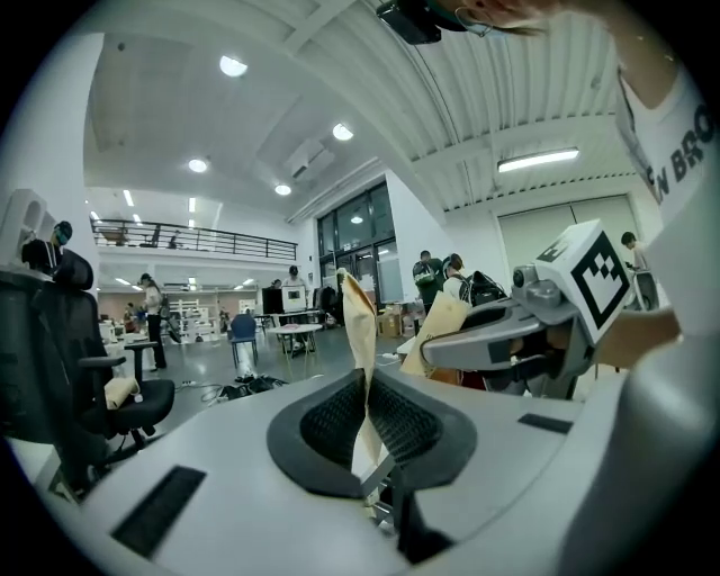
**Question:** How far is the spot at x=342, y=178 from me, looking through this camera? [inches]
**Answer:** 191.0 inches

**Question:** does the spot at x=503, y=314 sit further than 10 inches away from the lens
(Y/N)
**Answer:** N

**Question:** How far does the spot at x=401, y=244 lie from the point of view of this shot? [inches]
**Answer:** 163.1 inches

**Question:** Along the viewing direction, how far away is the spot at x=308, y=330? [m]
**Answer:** 1.401 meters

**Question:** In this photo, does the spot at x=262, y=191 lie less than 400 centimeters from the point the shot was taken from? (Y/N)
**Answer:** N

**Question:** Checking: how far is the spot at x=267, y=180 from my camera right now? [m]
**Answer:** 5.081 meters

